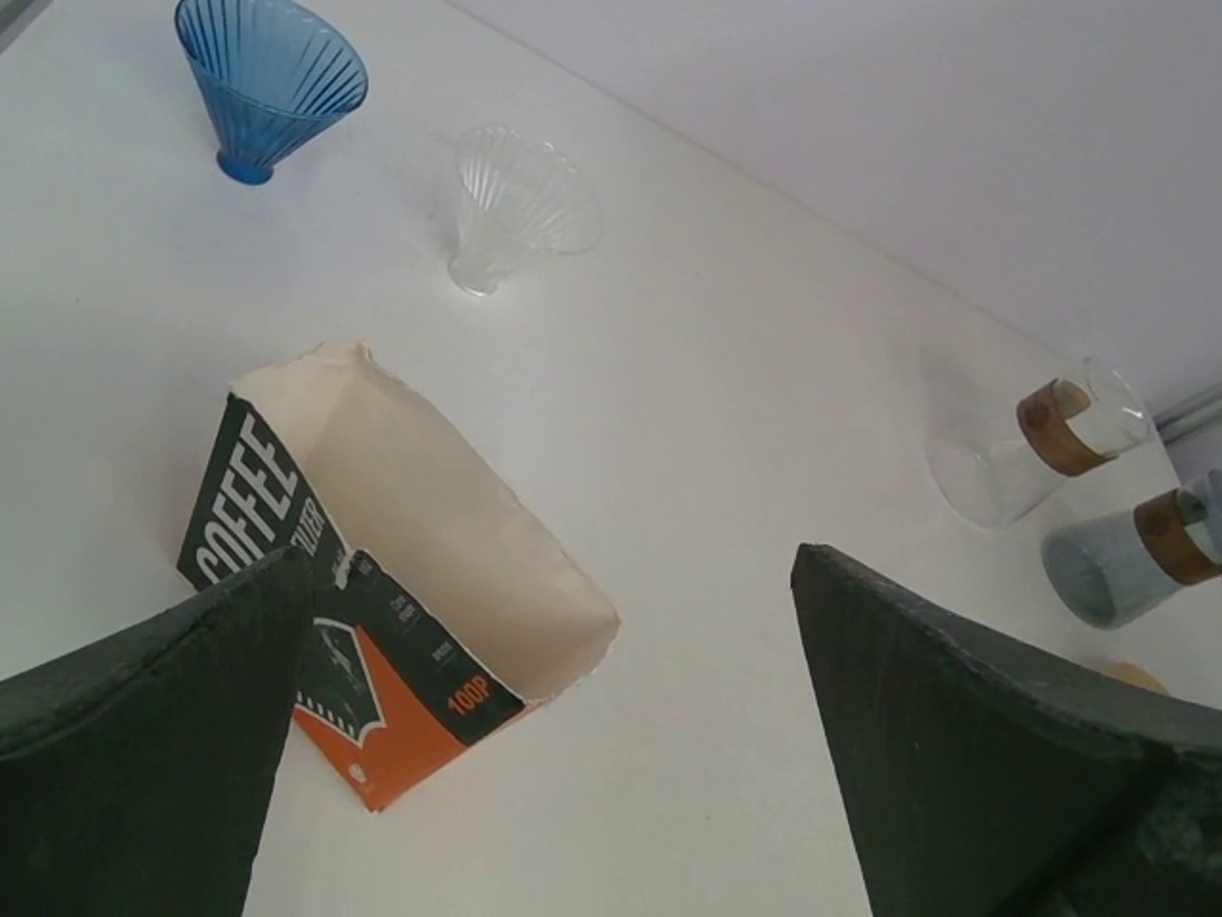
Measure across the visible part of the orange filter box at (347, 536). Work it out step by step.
Actual size ≈ 13.1 cm
Edge pixels: (230, 397), (504, 723)
Apparent size = √((504 - 230)² + (723 - 397)²) = 426 px
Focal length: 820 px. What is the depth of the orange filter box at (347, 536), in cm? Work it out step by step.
Depth = focal length · actual size / apparent size = 820 · 13.1 / 426 = 25.2 cm
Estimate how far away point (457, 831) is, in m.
0.35
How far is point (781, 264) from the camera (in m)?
0.70
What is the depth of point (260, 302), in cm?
42.7
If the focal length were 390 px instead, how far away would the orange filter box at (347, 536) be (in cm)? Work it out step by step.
Depth = focal length · actual size / apparent size = 390 · 13.1 / 426 = 12.0 cm
